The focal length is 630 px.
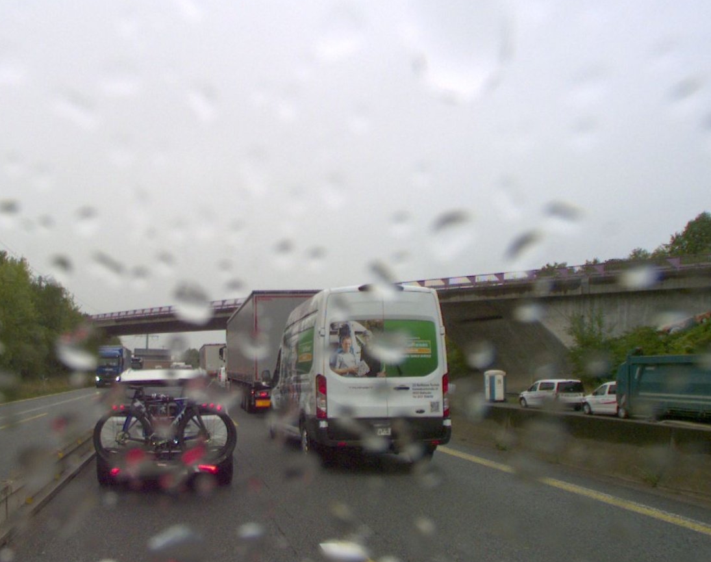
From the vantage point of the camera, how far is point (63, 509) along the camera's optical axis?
7260mm

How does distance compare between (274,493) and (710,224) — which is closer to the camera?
(274,493)

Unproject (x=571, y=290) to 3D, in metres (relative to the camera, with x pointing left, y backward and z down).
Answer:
(-15.01, -53.59, 1.05)

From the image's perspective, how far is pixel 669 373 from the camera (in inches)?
569

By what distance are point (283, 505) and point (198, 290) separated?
13.1 m

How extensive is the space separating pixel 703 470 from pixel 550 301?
48.1 m

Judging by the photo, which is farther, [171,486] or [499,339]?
[499,339]

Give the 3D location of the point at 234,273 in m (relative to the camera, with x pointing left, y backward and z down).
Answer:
(3.86, -19.45, -0.28)

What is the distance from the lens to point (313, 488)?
853 cm

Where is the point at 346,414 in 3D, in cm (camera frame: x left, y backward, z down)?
(20, -917, 189)

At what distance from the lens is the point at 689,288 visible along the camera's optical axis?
50143 mm

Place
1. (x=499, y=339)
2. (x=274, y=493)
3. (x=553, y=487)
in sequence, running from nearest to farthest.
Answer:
1. (x=274, y=493)
2. (x=553, y=487)
3. (x=499, y=339)

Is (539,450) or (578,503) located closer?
(578,503)

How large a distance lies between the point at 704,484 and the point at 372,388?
12.8ft

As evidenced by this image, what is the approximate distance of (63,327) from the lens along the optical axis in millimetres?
65724

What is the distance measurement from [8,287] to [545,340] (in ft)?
142

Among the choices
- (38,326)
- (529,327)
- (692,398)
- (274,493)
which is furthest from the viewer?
(529,327)

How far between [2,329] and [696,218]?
60.8m

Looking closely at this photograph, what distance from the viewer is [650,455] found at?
9.35m

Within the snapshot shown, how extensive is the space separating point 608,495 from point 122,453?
18.7ft

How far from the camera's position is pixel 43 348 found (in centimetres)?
5198

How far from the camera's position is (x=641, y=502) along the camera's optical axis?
787cm

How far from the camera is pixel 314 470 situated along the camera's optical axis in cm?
937
